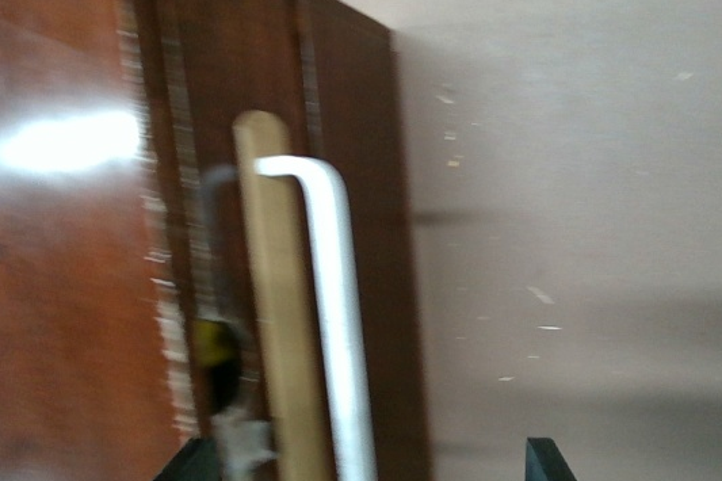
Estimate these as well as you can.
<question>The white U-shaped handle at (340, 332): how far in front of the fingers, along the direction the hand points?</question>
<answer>5.0 cm forward.</answer>
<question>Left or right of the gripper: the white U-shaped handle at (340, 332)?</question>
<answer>I'd say left.</answer>
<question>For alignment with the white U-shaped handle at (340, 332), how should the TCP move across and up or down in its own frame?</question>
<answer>Move the gripper 1.6 cm left and 2.8 cm up.</answer>
